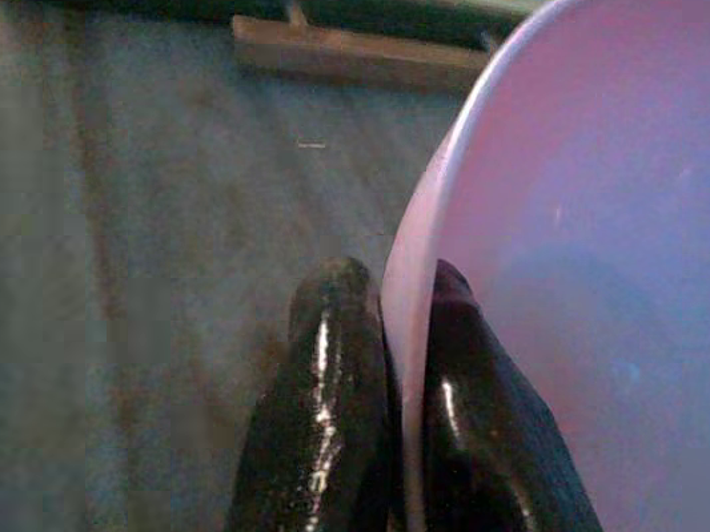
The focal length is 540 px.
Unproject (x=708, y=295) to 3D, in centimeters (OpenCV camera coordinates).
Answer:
(9.3, 0.8, 14.3)

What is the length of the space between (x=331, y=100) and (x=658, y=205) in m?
0.115

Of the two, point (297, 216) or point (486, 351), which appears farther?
point (297, 216)

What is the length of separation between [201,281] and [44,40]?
10.7 centimetres

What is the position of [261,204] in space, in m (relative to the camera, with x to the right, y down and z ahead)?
(-0.028, -0.019, 0.161)

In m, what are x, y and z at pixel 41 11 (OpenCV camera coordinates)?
(-0.110, -0.089, 0.182)

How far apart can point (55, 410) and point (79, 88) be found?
10.5 cm

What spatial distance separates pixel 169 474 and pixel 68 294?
0.166ft

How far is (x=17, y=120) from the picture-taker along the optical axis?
154 millimetres

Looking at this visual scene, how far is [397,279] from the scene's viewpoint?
7.5 centimetres

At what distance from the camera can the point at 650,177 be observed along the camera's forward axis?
0.134 m

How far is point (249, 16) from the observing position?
206mm

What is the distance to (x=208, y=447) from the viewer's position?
0.119 meters

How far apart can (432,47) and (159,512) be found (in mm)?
198

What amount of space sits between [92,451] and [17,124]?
0.100 metres

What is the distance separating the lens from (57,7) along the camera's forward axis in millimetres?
185

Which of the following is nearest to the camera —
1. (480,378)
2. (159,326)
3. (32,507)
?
(480,378)

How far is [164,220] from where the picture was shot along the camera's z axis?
14.9 cm

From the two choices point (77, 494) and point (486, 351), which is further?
point (77, 494)

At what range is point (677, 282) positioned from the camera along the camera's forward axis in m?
0.143

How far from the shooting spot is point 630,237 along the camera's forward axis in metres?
0.140

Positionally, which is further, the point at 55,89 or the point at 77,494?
the point at 55,89

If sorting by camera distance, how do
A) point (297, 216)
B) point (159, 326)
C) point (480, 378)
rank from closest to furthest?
point (480, 378) → point (159, 326) → point (297, 216)
